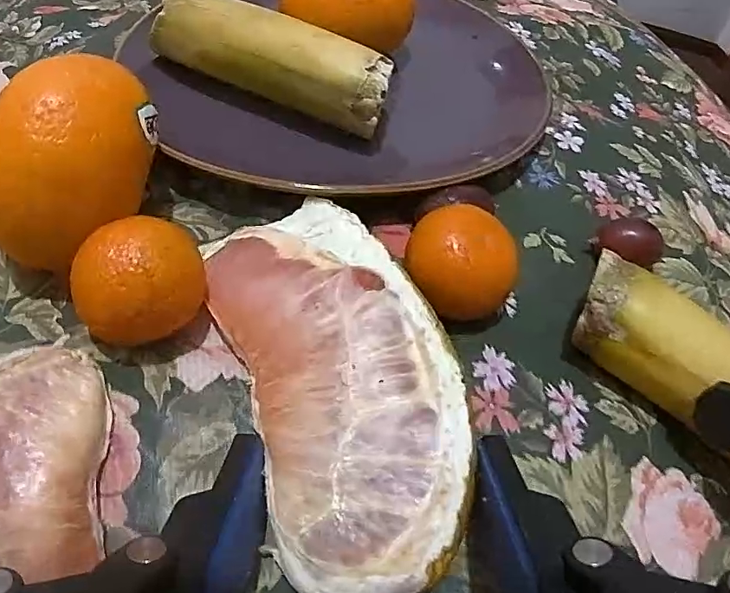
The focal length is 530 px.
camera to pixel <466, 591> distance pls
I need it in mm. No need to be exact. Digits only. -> 105
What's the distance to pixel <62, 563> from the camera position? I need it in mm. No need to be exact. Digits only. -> 89
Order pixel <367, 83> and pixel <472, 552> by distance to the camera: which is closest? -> pixel <472, 552>
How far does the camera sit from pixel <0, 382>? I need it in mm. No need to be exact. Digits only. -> 106
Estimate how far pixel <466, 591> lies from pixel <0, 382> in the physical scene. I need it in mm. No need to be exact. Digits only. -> 121
